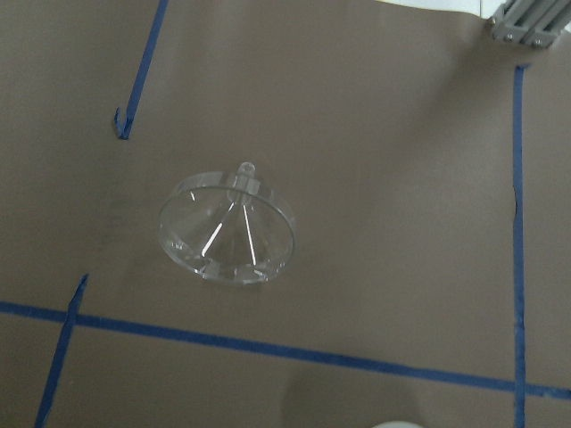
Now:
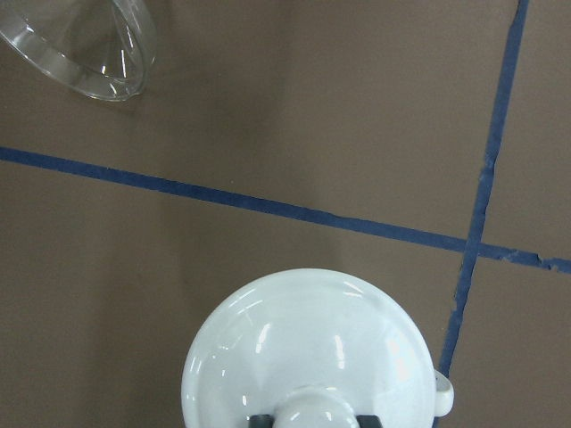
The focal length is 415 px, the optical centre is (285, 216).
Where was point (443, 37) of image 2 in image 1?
[470, 229]
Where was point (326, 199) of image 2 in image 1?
[402, 354]
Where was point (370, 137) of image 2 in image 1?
[430, 303]
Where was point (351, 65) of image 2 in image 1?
[408, 250]
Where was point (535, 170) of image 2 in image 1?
[553, 323]
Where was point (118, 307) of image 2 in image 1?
out of view
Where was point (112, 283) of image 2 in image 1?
out of view
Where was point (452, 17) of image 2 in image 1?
[473, 215]
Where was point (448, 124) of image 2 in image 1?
[484, 291]
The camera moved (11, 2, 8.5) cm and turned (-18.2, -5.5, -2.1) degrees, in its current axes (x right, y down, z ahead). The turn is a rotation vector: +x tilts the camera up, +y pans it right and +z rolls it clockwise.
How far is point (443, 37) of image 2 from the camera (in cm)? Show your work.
Match in image 1: (470, 229)
Lens distortion: small
Without the rotation = (470, 229) rotated by (18.2, 5.5, 2.1) degrees = (531, 99)
Disparity in x = 531 - 443 = 88 px
Pixels from centre = 531 - 285 = 246 px
Depth = (focal length × move right - pixels from centre × move ahead) / disparity = (415 × 11 - 246 × 8.5) / 88 = (4565 - 2091) / 88 = 2474 / 88 = 28.1 cm
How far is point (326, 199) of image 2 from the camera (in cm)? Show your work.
Match in image 1: (402, 354)
Lens distortion: small
Without the rotation = (402, 354) rotated by (18.2, 5.5, 2.1) degrees = (436, 224)
Disparity in x = 436 - 326 = 110 px
Pixels from centre = 436 - 285 = 151 px
Depth = (focal length × move right - pixels from centre × move ahead) / disparity = (415 × 11 - 151 × 8.5) / 110 = (4565 - 1283.5) / 110 = 3281.5 / 110 = 29.8 cm
